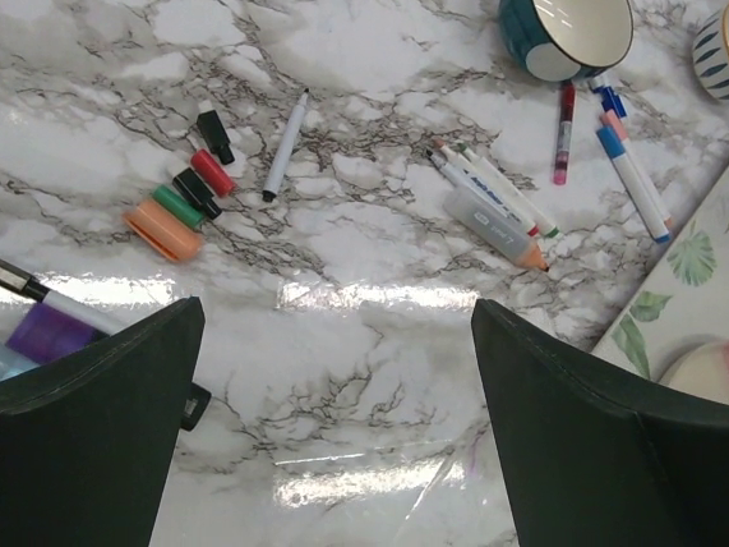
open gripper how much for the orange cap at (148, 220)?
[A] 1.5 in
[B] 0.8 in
[B] 0.8 in
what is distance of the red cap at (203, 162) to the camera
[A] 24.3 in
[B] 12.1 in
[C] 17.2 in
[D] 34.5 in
[B] 12.1 in
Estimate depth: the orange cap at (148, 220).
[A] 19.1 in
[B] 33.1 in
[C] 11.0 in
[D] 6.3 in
[C] 11.0 in
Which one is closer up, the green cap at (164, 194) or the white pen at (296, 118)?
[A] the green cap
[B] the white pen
[A] the green cap
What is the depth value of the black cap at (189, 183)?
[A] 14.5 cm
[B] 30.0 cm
[B] 30.0 cm
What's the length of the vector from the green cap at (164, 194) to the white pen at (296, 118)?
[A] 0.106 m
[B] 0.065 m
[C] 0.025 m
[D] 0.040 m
[A] 0.106 m
